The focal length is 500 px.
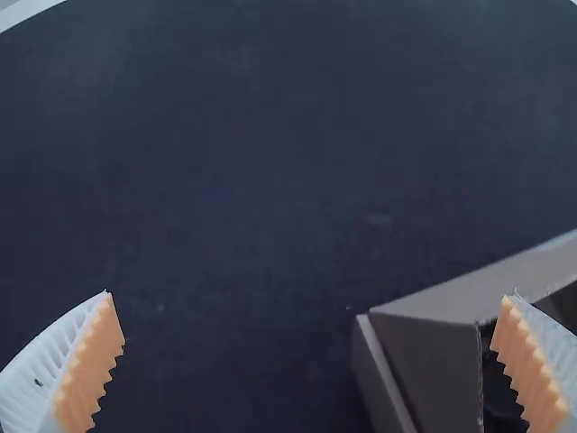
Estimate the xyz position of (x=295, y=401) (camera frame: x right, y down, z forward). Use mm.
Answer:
(-10, 117, 314)

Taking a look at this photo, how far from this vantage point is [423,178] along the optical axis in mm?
417

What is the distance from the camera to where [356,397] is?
315 millimetres

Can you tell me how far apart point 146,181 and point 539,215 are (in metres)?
0.349

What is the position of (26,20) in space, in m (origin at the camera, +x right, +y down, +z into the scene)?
(-0.488, -0.352, 0.641)

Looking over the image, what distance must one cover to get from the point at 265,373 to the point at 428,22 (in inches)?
18.12

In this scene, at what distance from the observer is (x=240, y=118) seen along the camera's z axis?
463mm

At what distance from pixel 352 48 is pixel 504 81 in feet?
0.574

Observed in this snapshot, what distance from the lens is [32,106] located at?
1.635ft

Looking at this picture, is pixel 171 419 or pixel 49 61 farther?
pixel 49 61

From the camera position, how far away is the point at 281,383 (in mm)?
321

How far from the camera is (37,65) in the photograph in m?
0.550

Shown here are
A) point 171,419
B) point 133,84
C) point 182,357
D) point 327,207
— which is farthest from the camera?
point 133,84

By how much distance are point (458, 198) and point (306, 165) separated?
0.133m

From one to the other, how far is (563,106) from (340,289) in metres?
0.336

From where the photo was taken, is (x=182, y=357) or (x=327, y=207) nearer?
(x=182, y=357)

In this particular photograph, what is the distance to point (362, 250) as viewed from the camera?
379 millimetres

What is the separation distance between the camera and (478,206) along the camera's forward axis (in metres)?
0.399

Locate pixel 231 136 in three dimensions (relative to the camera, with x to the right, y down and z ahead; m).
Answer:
(-0.074, -0.082, 0.450)

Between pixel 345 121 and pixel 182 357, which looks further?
pixel 345 121

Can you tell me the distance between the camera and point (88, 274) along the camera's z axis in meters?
0.370

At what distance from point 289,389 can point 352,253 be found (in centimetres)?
11.6

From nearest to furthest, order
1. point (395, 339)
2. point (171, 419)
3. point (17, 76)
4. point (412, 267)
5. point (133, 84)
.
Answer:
1. point (395, 339)
2. point (171, 419)
3. point (412, 267)
4. point (133, 84)
5. point (17, 76)
